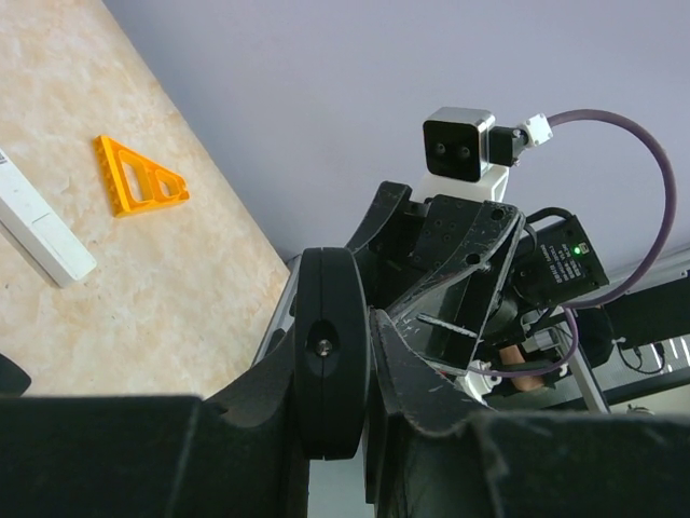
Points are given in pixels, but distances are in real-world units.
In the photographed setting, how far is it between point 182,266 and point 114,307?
0.416 ft

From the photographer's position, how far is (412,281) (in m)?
0.293

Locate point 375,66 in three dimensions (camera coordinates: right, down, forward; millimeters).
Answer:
(47, -293, 708)

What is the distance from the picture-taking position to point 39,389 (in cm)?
36.7

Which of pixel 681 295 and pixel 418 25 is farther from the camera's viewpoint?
pixel 681 295

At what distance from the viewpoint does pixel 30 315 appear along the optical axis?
0.385 m

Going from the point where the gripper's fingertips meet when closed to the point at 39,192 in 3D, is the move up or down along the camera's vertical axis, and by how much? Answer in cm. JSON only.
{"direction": "up", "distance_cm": 8.3}

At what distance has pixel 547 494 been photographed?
3.4 cm

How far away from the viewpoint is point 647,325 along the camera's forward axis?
95.4 cm

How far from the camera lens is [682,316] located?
3.073 ft

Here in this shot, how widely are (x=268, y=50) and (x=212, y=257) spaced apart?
33.1 centimetres

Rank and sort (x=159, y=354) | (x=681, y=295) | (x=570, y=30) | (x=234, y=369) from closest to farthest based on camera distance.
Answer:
1. (x=159, y=354)
2. (x=234, y=369)
3. (x=570, y=30)
4. (x=681, y=295)

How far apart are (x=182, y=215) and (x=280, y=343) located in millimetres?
556

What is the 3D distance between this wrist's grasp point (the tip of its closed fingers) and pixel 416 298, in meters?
0.093

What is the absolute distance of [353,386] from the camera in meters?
0.081

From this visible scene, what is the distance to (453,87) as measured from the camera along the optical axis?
71.3 cm

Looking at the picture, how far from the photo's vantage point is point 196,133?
78.7 cm

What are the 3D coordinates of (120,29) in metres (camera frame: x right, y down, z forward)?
(-0.327, -0.333, 0.670)

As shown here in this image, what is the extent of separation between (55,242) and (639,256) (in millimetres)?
886

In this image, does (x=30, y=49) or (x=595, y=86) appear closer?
(x=30, y=49)

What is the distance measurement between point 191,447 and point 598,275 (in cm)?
35.2

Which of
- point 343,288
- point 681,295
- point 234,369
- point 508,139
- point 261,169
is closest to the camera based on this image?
point 343,288

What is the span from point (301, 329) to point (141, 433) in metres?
0.051

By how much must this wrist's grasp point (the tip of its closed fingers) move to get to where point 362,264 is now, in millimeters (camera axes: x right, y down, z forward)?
(11, -16, 129)

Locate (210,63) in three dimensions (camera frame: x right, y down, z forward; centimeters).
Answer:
(-21.1, -30.8, 72.9)

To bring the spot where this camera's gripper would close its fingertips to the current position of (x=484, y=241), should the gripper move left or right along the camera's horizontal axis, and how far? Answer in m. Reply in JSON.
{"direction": "right", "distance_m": 0.078}
